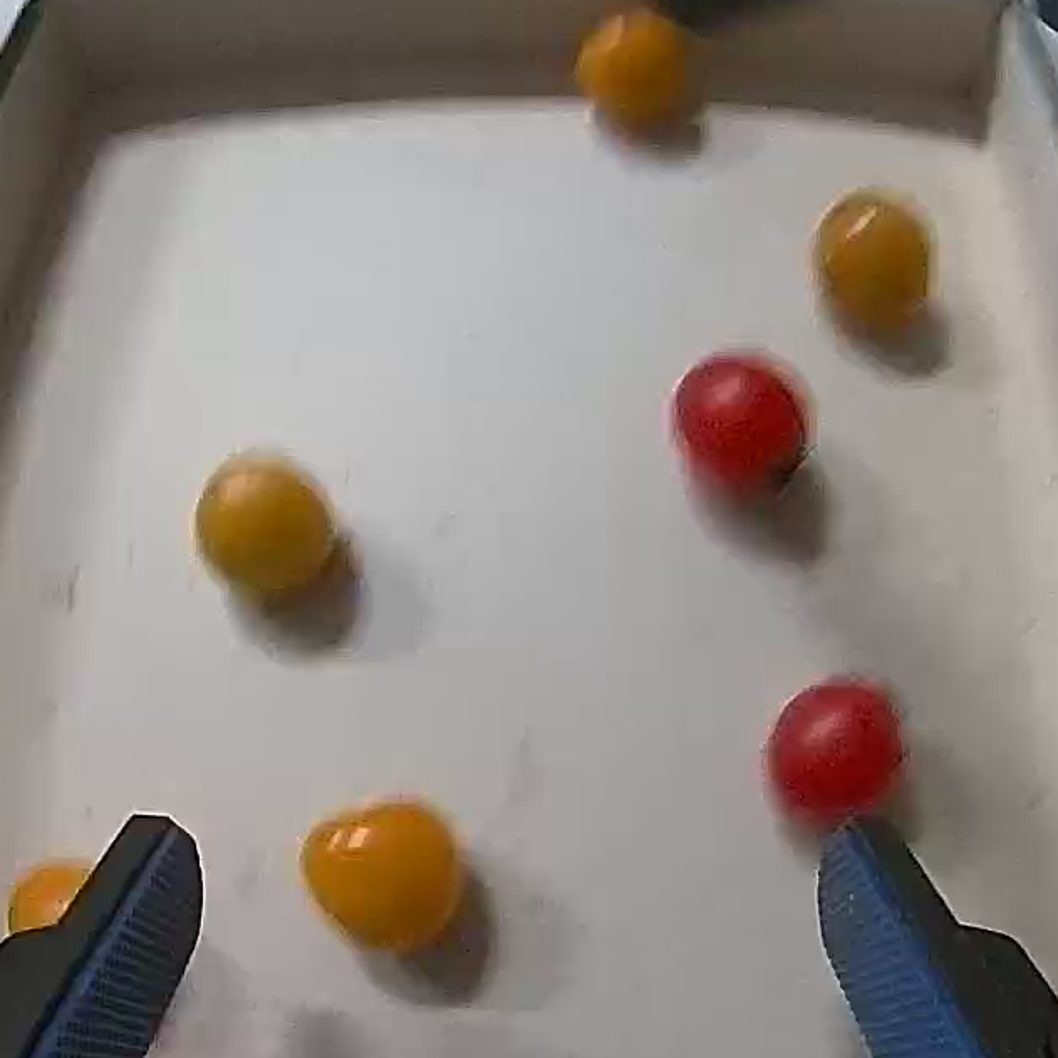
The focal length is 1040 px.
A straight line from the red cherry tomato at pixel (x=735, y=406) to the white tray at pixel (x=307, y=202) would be 10 cm long.
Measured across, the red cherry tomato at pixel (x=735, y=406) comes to 2 cm.
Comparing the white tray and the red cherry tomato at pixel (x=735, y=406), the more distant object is the white tray.
